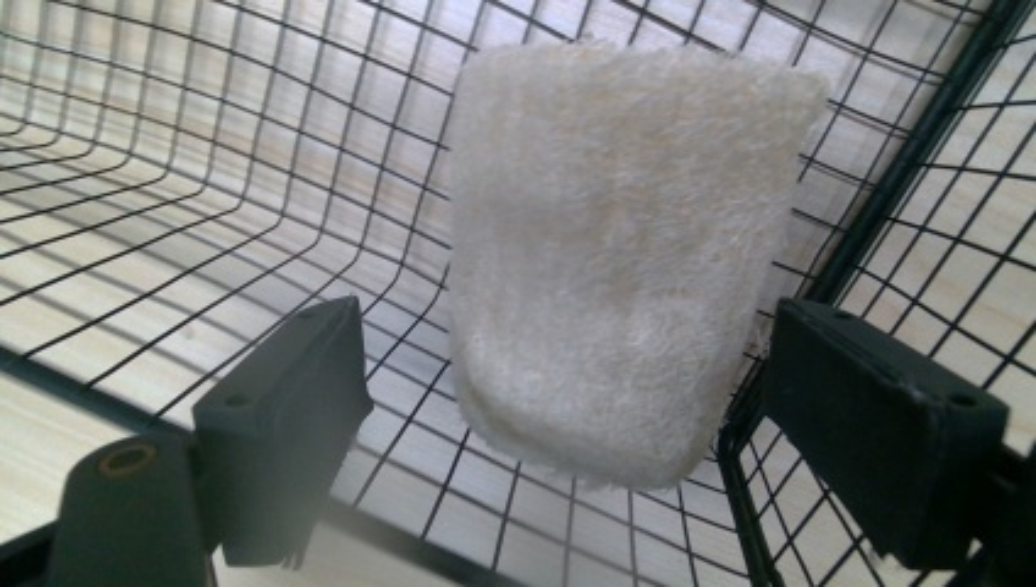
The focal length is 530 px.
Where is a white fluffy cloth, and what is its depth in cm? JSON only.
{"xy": [624, 258], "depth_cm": 8.3}
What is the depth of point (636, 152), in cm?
7.6
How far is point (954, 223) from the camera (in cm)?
12.7
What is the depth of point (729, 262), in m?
0.087
